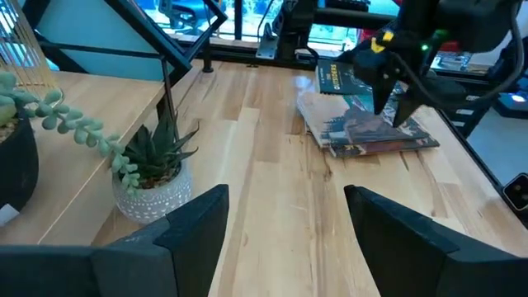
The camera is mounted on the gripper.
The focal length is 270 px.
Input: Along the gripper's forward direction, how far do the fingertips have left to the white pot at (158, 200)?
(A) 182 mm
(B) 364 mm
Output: (A) 182 mm
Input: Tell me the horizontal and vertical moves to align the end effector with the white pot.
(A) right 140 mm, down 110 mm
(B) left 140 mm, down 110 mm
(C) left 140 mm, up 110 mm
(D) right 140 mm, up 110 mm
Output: (B) left 140 mm, down 110 mm
